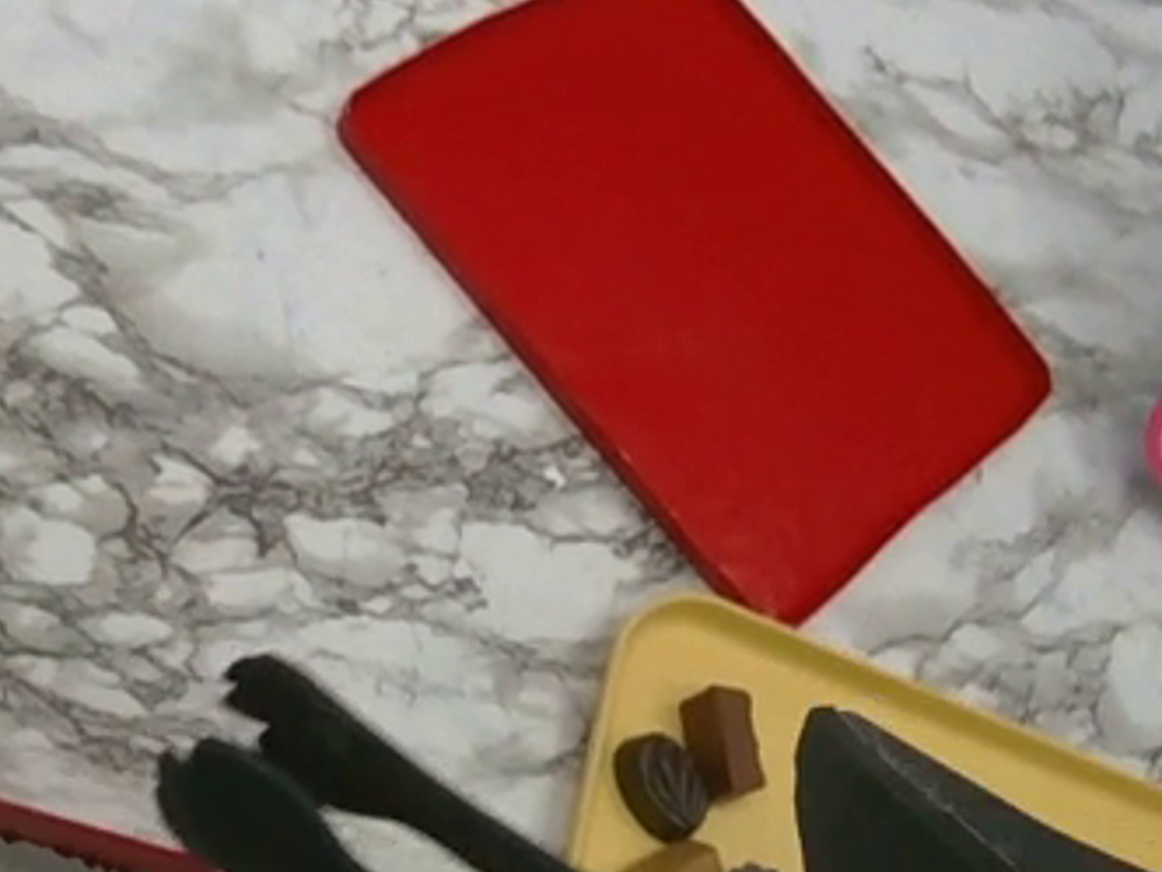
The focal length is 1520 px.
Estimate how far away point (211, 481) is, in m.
0.48
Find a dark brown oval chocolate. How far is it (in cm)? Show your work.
Pixel: (663, 786)
Opposite edges: (636, 736), (686, 836)
Size in pixels = √((686 − 636)² + (836 − 736)²) = 112 px
Real size ≈ 3.4 cm
Distance from the camera = focal length × real size ÷ size in pixels = 1520 × 3.4 ÷ 112 = 46.1 cm
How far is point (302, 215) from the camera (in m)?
0.53
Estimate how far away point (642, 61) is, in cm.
61.3
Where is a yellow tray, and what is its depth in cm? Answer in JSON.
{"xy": [691, 646], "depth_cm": 51.2}
